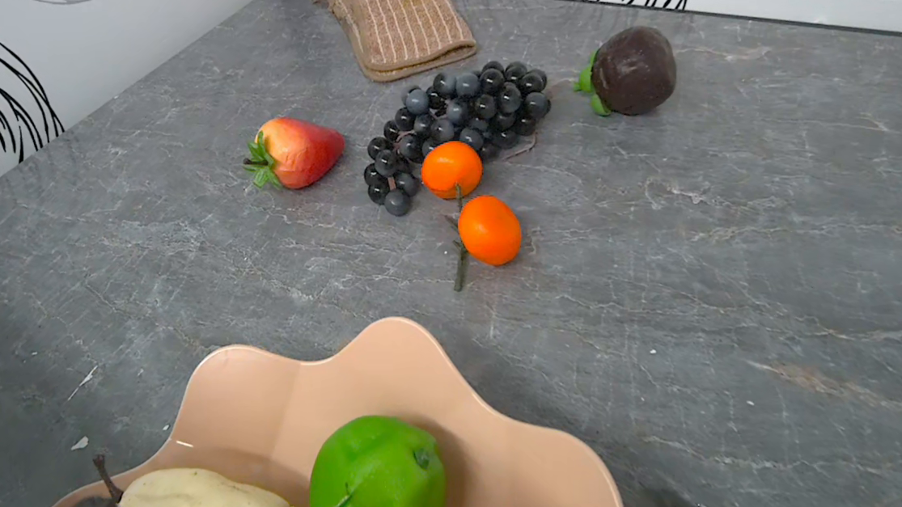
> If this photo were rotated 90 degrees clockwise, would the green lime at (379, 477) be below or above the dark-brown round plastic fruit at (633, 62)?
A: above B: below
A
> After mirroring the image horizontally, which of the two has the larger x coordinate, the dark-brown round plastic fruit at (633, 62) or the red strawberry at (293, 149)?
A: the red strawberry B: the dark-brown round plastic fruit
A
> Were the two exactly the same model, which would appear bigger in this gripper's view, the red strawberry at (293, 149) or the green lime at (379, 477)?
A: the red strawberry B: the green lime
B
